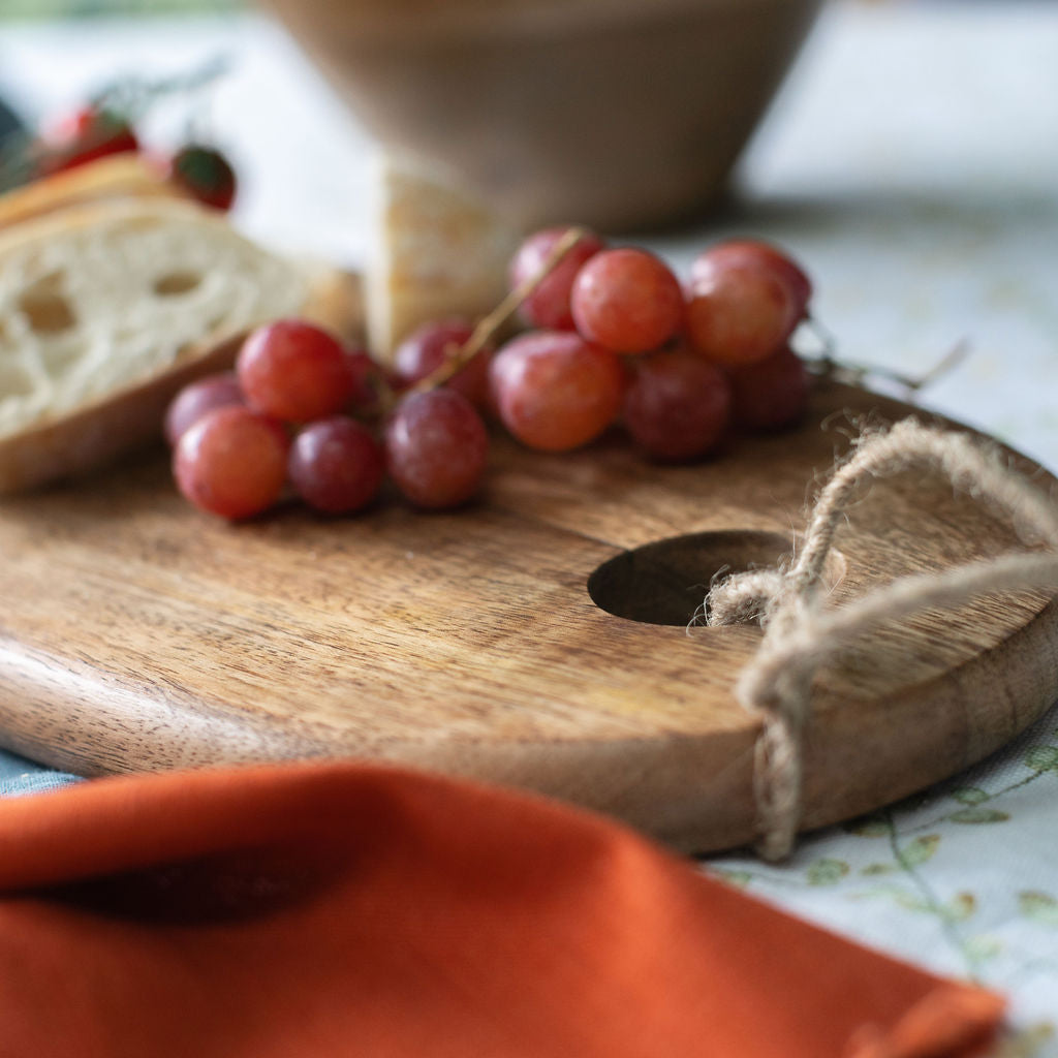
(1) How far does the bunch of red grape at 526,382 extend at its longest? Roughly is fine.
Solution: 0.11 meters
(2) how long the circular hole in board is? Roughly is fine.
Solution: 0.04 meters
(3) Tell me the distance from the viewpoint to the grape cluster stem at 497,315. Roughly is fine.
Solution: 0.34 meters
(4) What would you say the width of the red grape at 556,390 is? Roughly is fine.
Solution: 0.02 meters
